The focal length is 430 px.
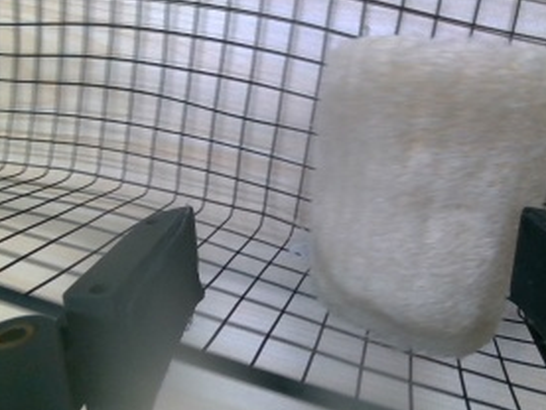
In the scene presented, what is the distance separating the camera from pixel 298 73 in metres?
0.162

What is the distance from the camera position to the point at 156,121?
187 mm

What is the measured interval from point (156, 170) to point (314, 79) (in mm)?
80

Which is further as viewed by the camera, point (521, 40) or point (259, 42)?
point (259, 42)

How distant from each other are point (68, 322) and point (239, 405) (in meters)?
0.159

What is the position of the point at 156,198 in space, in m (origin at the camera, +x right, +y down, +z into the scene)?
(-0.051, -0.003, 0.195)

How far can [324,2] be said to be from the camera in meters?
0.153

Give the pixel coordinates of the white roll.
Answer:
[436,192]

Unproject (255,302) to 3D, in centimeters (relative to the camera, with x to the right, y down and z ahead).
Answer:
(-0.7, 4.3, 18.9)

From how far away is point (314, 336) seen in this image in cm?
18.4

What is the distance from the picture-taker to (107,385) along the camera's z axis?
0.067m

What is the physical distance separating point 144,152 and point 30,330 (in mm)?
136

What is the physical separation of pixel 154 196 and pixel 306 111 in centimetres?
7.9

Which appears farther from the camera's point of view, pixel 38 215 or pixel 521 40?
pixel 38 215

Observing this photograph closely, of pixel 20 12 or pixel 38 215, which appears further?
pixel 38 215

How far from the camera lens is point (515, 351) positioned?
6.16 inches

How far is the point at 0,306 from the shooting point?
0.798 feet

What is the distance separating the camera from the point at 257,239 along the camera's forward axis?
0.600ft
